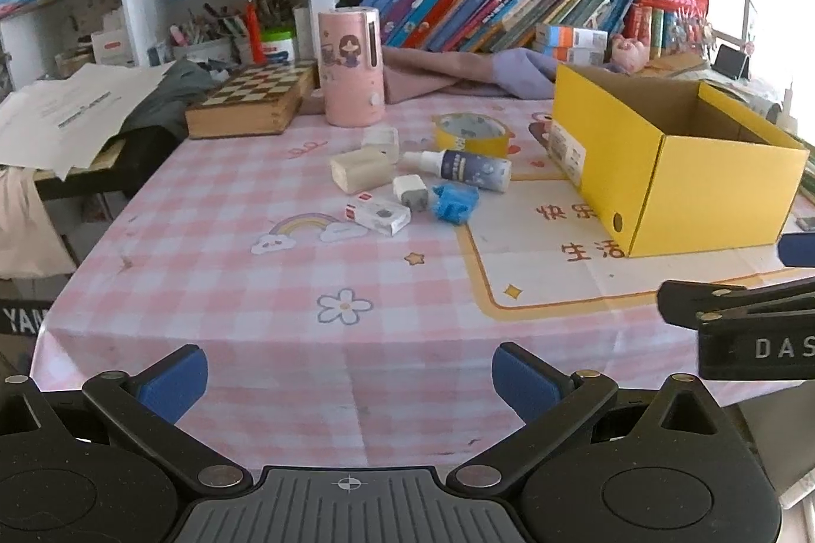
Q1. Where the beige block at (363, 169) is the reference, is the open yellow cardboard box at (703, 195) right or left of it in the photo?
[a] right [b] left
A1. [a] right

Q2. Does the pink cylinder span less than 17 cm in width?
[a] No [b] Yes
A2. [b] Yes

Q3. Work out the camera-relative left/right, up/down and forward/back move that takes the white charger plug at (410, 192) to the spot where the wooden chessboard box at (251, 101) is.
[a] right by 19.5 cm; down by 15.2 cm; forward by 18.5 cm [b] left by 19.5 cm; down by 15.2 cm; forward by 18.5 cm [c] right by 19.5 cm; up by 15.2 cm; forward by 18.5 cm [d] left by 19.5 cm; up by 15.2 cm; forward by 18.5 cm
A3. [d] left by 19.5 cm; up by 15.2 cm; forward by 18.5 cm

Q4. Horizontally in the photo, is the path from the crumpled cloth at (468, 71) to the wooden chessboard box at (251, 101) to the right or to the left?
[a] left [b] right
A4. [a] left

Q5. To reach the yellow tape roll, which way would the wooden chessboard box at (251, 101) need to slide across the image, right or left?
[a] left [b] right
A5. [b] right

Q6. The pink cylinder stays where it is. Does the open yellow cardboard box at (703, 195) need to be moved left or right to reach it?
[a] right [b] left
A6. [b] left

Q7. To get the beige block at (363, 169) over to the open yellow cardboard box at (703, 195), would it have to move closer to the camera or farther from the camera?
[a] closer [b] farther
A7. [a] closer

